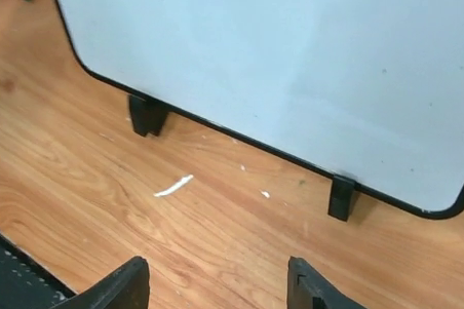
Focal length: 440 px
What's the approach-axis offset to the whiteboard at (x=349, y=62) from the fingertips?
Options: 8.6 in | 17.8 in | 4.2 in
4.2 in
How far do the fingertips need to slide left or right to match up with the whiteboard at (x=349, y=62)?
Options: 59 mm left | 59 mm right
59 mm right
